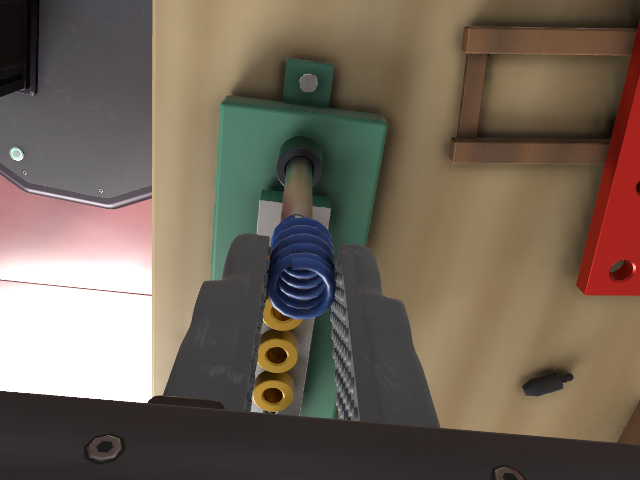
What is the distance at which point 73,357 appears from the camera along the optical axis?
1.325 m

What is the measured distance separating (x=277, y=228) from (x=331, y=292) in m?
0.035

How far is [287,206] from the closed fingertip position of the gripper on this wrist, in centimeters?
4.7

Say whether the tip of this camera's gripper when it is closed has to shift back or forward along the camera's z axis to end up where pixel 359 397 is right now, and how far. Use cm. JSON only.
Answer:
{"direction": "back", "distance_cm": 6.3}

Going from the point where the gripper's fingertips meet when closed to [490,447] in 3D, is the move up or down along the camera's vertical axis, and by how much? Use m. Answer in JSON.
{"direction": "down", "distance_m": 0.020}

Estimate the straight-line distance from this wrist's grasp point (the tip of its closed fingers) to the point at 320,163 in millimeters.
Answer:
106

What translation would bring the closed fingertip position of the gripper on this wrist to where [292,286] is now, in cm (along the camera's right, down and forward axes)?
(-0.3, 0.5, 0.2)

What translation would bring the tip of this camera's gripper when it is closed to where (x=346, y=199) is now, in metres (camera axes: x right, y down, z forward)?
(0.020, -0.030, 0.128)

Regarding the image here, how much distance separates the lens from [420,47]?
0.915 feet

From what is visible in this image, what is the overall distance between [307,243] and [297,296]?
19 millimetres

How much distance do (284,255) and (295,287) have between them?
0.020 metres

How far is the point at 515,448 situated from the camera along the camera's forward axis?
7.5 centimetres

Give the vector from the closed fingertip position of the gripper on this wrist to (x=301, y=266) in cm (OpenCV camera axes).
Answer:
(0.1, -0.2, -1.7)

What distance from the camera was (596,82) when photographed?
0.288 m

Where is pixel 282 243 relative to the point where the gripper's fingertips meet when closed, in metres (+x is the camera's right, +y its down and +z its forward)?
(-0.005, -0.008, -0.003)

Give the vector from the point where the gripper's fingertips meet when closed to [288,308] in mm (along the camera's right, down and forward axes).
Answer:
(-3, 11, -9)

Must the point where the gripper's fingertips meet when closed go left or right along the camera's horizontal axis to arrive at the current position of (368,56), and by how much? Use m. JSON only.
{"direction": "right", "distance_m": 0.030}

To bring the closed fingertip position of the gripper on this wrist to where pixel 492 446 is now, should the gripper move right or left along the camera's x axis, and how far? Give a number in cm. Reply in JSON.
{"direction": "right", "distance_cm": 2.9}

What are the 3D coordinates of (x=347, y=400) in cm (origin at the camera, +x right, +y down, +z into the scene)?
(0.5, 3.1, 10.8)

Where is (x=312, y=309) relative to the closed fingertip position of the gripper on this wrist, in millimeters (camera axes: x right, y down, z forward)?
(3, 11, -9)
